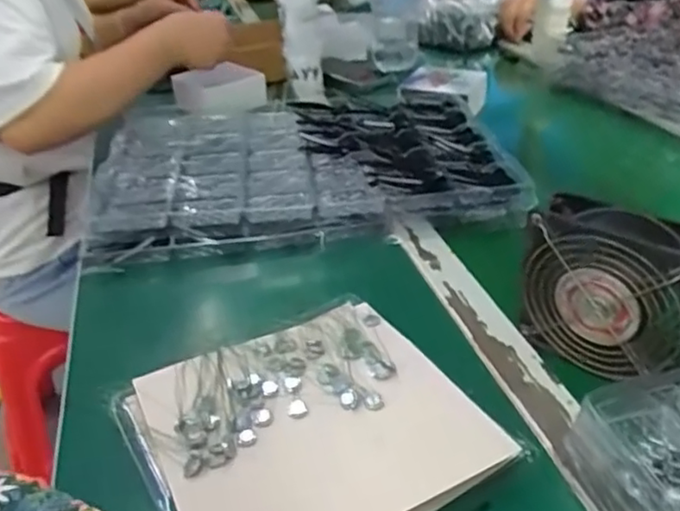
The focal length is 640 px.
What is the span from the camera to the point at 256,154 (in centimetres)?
77.0

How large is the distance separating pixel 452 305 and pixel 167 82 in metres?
0.65

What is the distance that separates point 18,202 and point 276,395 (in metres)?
0.76

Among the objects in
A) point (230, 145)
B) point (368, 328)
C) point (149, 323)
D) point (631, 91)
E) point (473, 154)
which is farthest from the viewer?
point (631, 91)

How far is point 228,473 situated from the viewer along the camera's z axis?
1.265ft

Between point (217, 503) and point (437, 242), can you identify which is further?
point (437, 242)

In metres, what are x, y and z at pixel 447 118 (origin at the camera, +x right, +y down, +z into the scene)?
(0.140, -0.178, 0.834)

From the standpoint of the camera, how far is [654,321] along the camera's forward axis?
422 mm

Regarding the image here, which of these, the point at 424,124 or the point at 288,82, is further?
the point at 288,82

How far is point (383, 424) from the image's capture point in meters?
0.40

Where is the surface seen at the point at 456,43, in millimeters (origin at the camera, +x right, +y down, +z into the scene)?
(238, -435, 1316)

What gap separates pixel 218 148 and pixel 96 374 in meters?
0.32

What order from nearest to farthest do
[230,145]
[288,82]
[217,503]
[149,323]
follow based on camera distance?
[217,503], [149,323], [230,145], [288,82]

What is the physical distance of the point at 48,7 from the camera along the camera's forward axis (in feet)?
2.75

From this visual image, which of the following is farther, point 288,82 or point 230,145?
point 288,82

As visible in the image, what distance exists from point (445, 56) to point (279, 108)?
1.861 feet

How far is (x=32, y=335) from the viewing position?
3.659ft

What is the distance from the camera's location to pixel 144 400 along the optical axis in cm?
42.2

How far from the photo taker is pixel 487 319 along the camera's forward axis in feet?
1.71

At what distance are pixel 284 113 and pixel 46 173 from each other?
0.40m

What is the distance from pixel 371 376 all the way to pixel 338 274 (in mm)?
198

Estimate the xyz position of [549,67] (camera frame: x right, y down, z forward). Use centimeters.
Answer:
(35.9, -32.2, 110.0)

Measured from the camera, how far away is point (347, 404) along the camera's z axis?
418 mm
